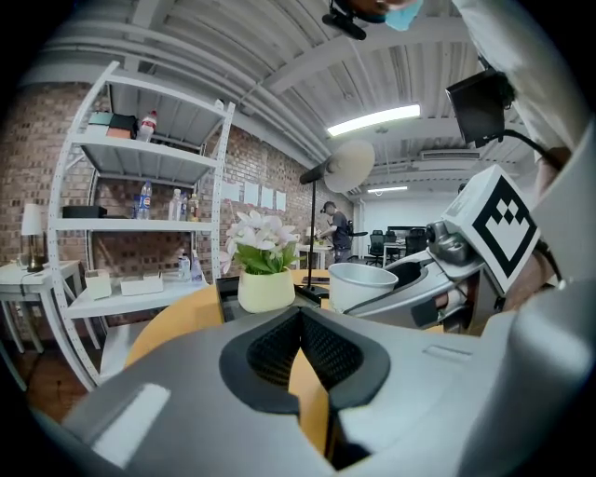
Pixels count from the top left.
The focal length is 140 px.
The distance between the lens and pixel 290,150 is 7.5 ft.
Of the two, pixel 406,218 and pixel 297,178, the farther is pixel 406,218.
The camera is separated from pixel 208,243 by 4.3 ft.
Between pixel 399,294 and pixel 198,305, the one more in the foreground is pixel 399,294.
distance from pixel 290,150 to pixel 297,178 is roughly 1.7 ft
